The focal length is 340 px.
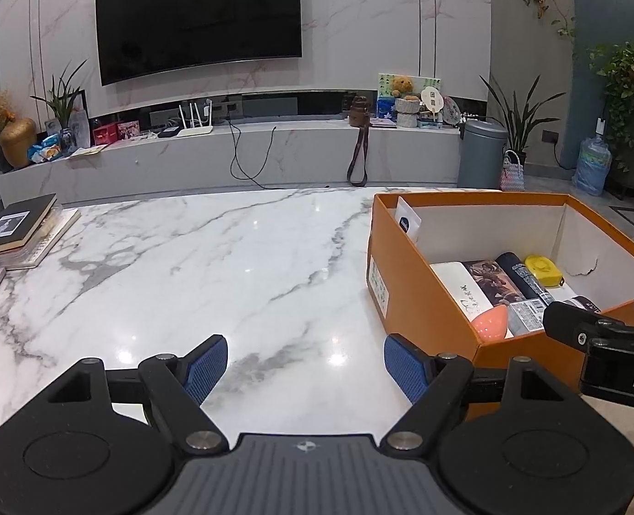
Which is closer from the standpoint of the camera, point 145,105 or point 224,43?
point 224,43

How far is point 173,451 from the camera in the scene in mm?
55

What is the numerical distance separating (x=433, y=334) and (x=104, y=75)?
216.3 cm

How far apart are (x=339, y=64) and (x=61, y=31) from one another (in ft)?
5.90

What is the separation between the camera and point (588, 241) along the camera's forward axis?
338mm

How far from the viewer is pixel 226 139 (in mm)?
1653

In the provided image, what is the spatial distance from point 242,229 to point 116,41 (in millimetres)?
1798

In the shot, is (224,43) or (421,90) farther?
(421,90)

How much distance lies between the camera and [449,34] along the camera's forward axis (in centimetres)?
159.9

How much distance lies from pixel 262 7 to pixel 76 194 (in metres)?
1.54

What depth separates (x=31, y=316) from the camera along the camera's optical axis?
1.090 feet

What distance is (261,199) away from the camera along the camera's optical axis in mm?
619

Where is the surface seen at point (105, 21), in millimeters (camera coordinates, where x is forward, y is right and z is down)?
(1325, -1198, -1362)

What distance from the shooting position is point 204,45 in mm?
1515

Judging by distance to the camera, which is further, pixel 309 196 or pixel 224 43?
pixel 224 43

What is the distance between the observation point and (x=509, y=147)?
5.984ft

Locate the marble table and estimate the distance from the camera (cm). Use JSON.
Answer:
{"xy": [212, 273], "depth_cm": 42.1}

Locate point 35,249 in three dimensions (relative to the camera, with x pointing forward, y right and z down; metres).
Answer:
(0.455, -0.495, -0.015)
